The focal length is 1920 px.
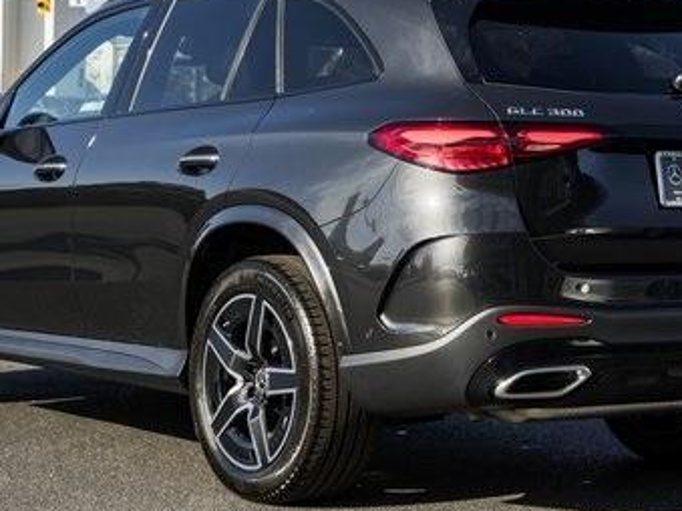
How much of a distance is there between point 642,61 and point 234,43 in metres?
1.48

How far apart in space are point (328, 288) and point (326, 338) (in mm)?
160

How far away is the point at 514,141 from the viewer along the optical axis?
5.56m

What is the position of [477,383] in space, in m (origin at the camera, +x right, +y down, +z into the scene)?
(0.39, 0.37, 5.52)

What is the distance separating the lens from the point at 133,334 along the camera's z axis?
682cm

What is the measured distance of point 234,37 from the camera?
670cm

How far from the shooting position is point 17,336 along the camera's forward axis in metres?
7.50

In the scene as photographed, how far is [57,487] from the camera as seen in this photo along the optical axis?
6.46 m

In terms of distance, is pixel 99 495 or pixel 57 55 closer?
pixel 99 495

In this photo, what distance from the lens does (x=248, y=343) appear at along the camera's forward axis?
20.4 feet

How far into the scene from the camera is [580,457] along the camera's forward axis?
7.20 metres

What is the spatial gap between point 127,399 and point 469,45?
332cm

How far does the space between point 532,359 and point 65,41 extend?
2.97m

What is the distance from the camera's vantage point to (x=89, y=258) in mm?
7001

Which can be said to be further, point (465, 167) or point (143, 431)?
point (143, 431)

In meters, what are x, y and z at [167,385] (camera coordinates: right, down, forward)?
(-0.60, 0.45, 6.62)

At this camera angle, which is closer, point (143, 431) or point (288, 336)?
point (288, 336)

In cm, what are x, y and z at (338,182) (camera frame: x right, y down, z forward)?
(-1, -22, 581)

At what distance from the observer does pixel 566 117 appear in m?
5.63

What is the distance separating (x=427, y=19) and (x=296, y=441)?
1.37m

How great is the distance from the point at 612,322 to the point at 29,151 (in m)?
2.83
